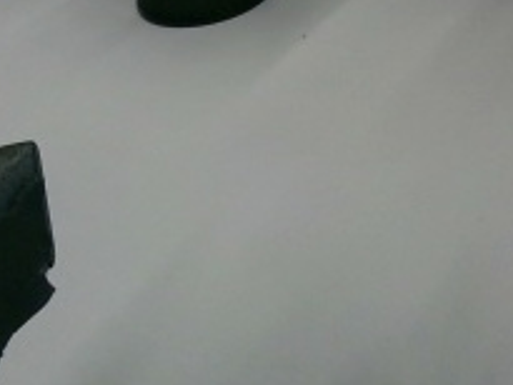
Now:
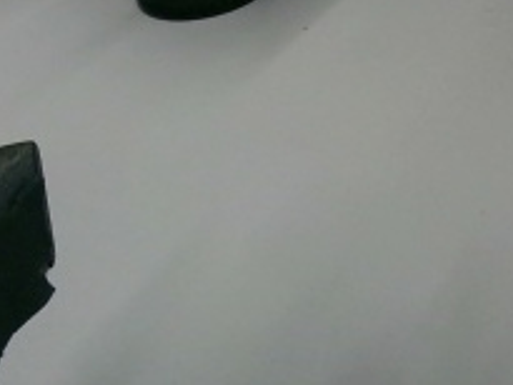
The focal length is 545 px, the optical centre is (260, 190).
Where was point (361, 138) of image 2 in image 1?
[361, 143]
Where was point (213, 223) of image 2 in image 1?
[214, 226]
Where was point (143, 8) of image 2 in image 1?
[143, 15]
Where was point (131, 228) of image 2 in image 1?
[132, 231]
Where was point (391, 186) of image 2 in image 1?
[391, 190]
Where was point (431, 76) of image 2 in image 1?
[430, 82]
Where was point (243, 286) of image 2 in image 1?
[244, 288]
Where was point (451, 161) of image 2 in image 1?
[450, 165]
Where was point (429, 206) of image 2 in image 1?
[428, 210]
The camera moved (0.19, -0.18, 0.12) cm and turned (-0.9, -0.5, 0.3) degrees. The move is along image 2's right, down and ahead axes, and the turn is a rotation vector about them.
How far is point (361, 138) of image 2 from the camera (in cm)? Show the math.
Same point in image 1: (361, 143)
Lens distortion: small
Without the rotation = (361, 143) rotated by (0.9, 0.5, -0.3) degrees = (366, 134)
Disparity in x = 366 − 361 = 5 px, too small to triangulate
Estimated depth ≈ 21.0 cm
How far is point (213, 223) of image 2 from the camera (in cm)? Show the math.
Same point in image 1: (214, 226)
Lens distortion: small
Without the rotation = (214, 226) rotated by (0.9, 0.5, -0.3) degrees = (219, 218)
Disparity in x = 219 − 213 = 6 px, too small to triangulate
Estimated depth ≈ 19.0 cm
